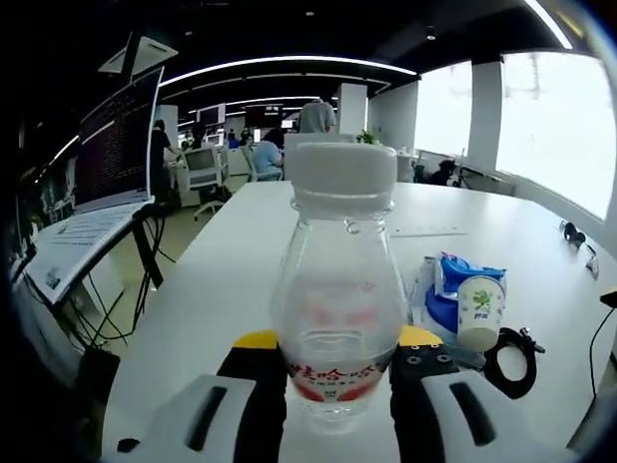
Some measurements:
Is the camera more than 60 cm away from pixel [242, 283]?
no
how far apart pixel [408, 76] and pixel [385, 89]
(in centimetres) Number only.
135
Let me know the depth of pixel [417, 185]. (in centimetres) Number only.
99
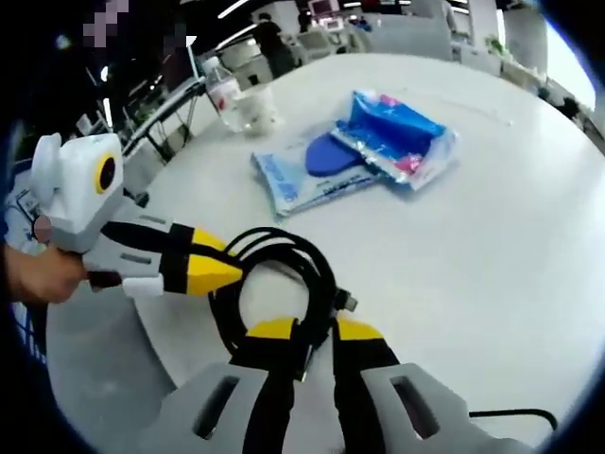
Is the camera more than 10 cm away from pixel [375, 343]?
no
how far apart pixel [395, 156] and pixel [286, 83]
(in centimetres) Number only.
55
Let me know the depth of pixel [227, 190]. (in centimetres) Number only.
25
